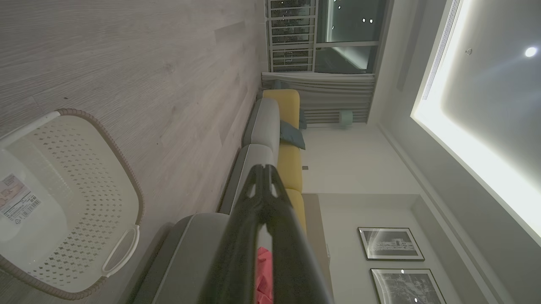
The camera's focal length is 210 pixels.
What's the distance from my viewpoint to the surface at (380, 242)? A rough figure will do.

Its depth is about 8 feet.

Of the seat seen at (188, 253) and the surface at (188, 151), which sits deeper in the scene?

The surface at (188, 151) is the more distant one.

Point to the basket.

(84, 177)

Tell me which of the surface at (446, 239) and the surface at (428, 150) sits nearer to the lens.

Closer: the surface at (446, 239)

